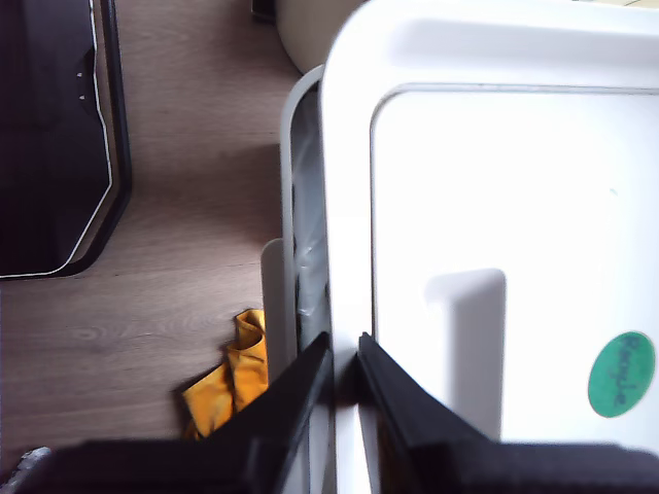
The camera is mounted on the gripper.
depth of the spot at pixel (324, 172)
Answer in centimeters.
10.9 centimeters
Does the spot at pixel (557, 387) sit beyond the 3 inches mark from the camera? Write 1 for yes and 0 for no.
1
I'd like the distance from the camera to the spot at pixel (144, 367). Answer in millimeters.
860 millimeters
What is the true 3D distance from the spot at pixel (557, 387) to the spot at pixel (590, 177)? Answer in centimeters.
7.6 centimeters
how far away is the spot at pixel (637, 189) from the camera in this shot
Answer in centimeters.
16.9 centimeters
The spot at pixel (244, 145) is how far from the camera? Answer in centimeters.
81.8 centimeters
